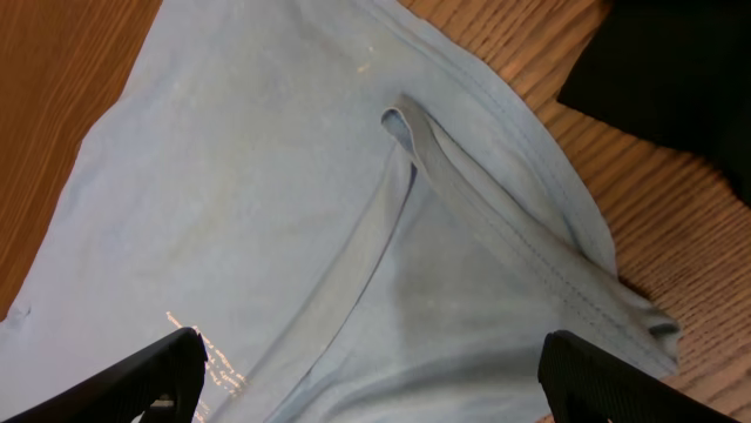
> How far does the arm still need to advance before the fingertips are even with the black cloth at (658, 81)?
0.094 metres
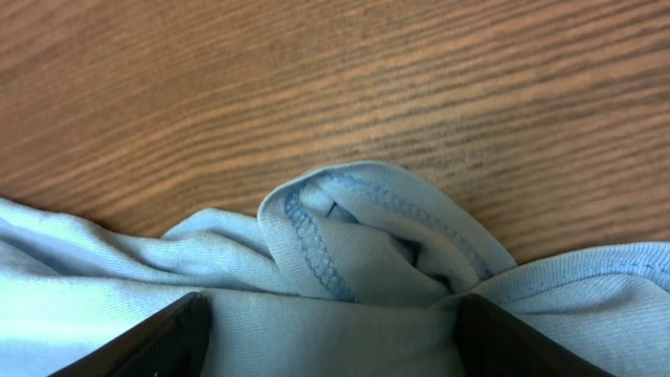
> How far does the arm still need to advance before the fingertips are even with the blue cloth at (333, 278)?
0.012 metres
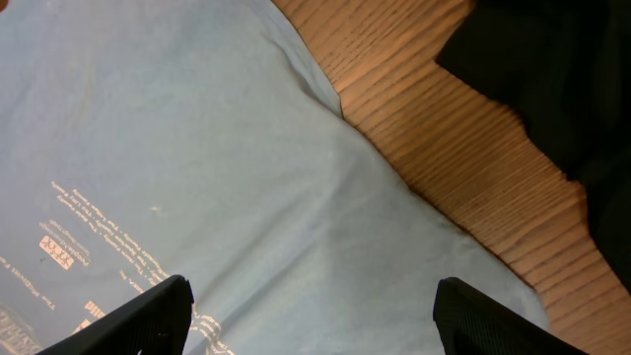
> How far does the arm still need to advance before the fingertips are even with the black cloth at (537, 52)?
0.145 metres
